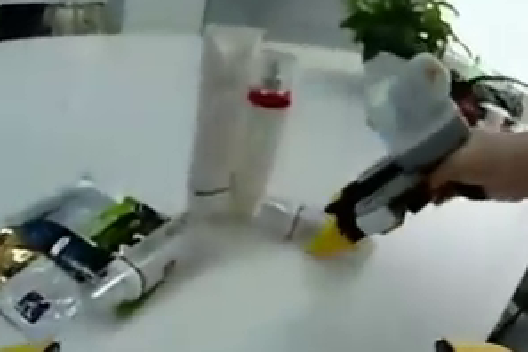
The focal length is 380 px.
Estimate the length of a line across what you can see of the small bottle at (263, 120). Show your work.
Real size ≈ 17.0 cm
Edge pixels: (237, 215), (282, 52)
Size in the image = √((282 − 237)² + (215 − 52)²) = 169 px
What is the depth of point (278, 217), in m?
0.387
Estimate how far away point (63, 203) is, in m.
0.344
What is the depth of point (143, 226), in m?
0.342
